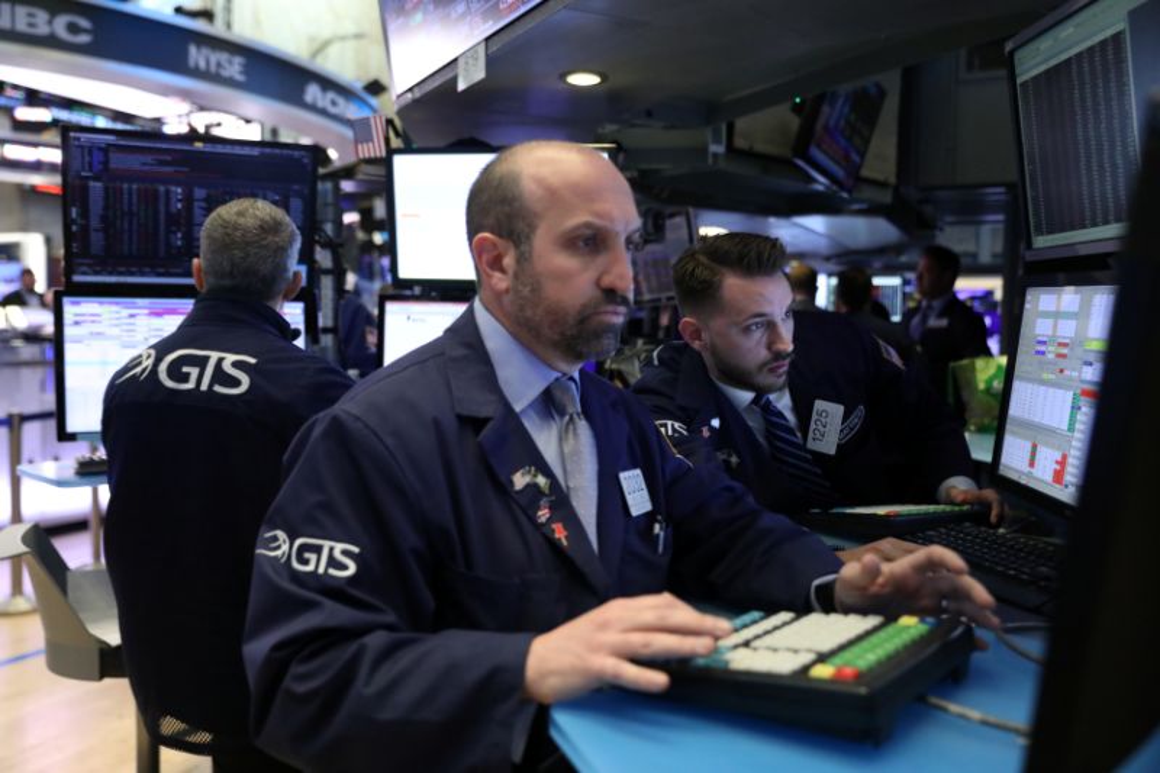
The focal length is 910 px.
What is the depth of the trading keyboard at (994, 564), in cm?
142.1
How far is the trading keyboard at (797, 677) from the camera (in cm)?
89.9
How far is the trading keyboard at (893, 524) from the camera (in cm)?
180.0
